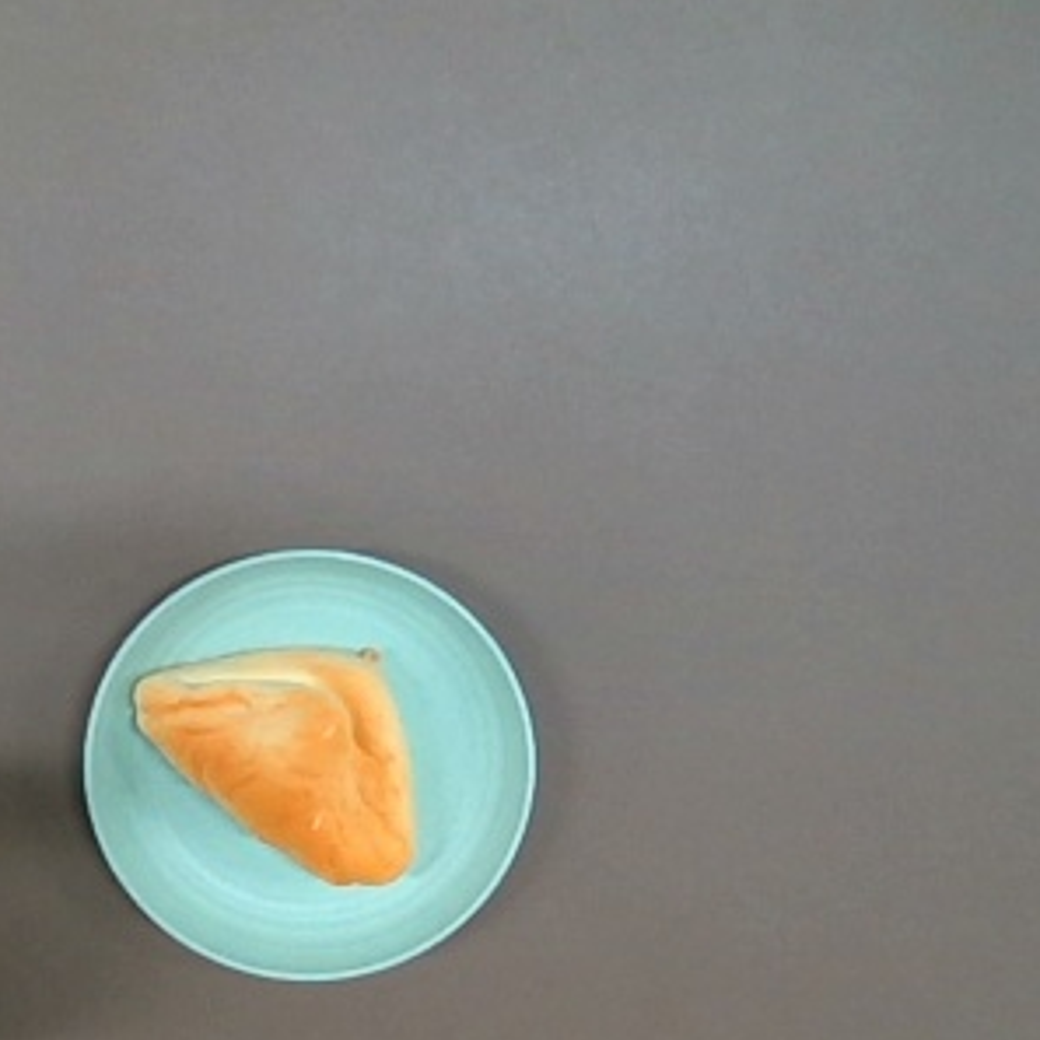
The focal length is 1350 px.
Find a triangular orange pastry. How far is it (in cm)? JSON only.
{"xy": [285, 733], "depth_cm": 58.9}
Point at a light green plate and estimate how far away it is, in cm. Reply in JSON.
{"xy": [197, 873], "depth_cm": 64.0}
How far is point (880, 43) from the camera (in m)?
0.56
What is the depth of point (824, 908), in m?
0.65
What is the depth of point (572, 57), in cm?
56.4
